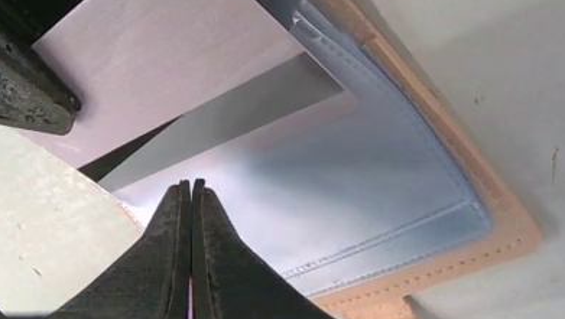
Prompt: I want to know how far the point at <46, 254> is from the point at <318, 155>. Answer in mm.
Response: 138 mm

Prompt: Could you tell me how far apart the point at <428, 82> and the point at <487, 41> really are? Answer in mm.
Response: 14 mm

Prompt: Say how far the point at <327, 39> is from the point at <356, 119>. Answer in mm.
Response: 19 mm

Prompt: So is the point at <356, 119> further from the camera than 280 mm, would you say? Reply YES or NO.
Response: NO

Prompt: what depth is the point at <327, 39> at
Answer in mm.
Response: 124 mm

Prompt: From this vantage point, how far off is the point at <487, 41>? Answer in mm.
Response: 120 mm

